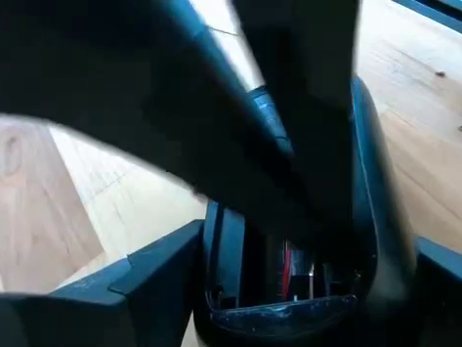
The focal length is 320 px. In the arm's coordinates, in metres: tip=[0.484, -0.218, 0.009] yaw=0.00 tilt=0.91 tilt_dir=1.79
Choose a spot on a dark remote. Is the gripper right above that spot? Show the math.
Dark remote: pixel (289, 264)
Where the gripper would land: (291, 233)
Error right in the image ≈ 0.003 m
Error up in the image ≈ -0.017 m
Image right, in the arm's axes = (cos(yaw), sin(yaw)) = (cos(0.00), sin(0.00)) = (1.000, 0.000)
Image up, in the arm's axes = (-sin(yaw), cos(yaw)) = (0.000, 1.000)
Move = error right * image right + error up * image up = 0.003 * (1.000, 0.000) + (-0.017) * (0.000, 1.000) = (0.003, -0.017) m
Goal = tip + move = (0.484, -0.218) + (0.003, -0.017) = (0.487, -0.235) m
Length of the move = sqrt(0.003^2 + (-0.017)^2) = 0.017 m
Lined up (within 0.02 m)? 0.017 < 0.02, so yes
